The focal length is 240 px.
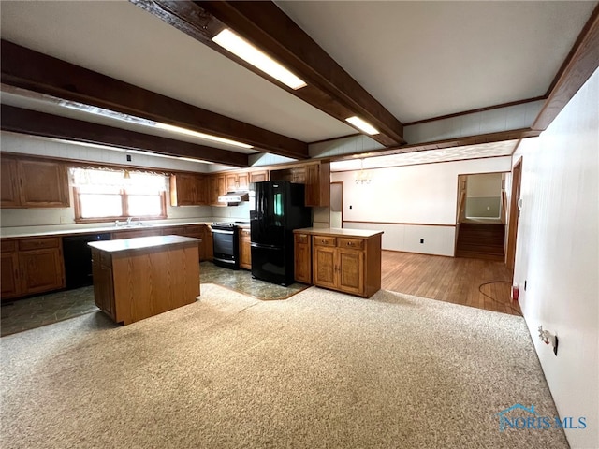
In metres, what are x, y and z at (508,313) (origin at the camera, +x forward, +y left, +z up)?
(2.94, -2.51, -1.07)

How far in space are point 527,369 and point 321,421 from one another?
1.76 meters

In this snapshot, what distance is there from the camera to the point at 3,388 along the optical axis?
182 centimetres

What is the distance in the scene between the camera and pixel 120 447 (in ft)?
4.54

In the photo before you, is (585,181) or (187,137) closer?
(585,181)

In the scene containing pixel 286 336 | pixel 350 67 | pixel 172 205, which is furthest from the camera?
pixel 172 205

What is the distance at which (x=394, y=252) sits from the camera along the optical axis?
669cm

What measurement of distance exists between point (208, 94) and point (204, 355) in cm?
242

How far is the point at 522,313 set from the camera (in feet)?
9.48

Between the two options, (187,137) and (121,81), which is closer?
(121,81)

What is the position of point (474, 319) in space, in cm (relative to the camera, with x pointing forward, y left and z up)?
(281, -200, -109)

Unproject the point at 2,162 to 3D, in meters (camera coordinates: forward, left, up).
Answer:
(3.54, 4.30, 0.90)

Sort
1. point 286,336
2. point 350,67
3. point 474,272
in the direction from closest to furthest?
point 350,67, point 286,336, point 474,272

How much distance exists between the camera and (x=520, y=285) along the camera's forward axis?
3123 mm

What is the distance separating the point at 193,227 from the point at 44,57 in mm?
4211

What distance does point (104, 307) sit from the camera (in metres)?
2.91

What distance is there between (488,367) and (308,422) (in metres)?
1.57

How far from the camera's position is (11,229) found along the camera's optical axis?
12.4ft

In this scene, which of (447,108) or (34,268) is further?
(34,268)

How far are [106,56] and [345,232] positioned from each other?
128 inches

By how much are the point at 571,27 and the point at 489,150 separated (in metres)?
3.85

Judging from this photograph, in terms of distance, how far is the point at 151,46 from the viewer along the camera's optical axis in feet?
5.27

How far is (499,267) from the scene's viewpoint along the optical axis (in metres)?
5.02
